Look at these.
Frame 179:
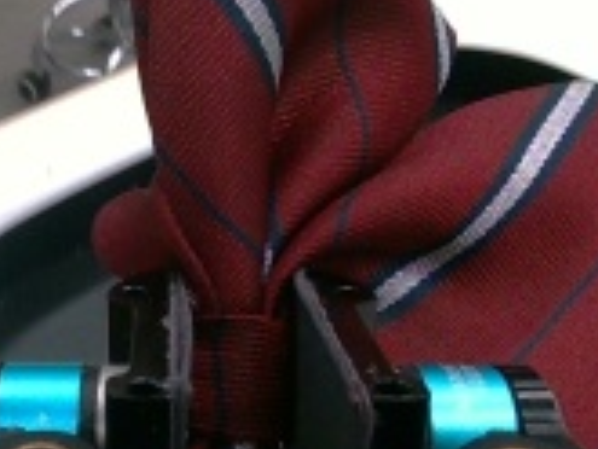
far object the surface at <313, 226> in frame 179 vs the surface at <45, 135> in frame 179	surface at <45, 135> in frame 179
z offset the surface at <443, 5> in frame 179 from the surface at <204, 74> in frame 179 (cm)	36.1
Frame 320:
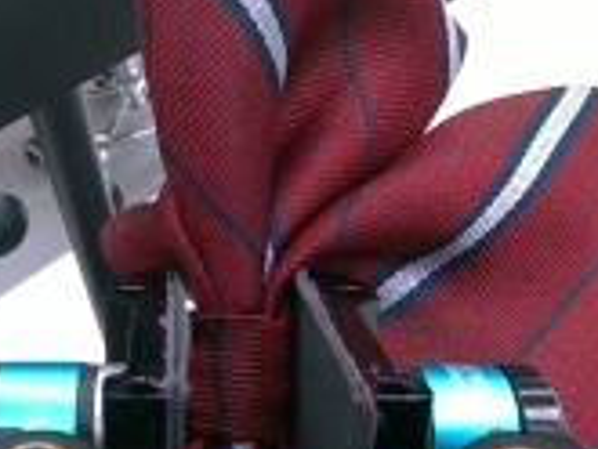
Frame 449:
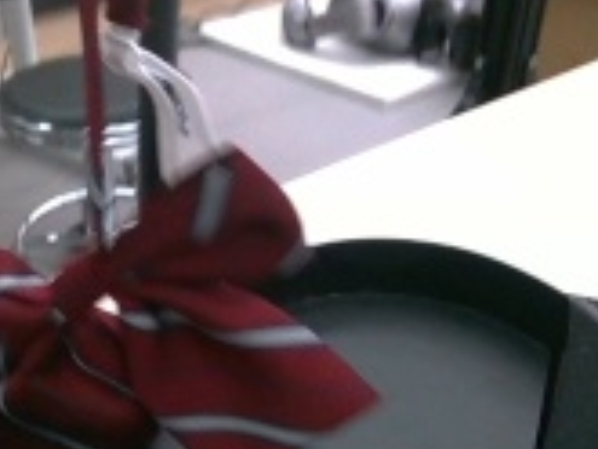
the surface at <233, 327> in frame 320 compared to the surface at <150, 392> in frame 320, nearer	surface at <150, 392> in frame 320
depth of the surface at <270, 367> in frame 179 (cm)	9.7
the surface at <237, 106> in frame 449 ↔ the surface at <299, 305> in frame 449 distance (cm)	203.1
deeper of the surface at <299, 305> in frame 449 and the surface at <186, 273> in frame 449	surface at <299, 305> in frame 449
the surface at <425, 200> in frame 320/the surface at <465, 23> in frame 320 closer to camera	surface at <425, 200> in frame 320
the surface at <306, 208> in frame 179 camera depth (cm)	10.3
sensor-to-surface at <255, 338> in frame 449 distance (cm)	24.5
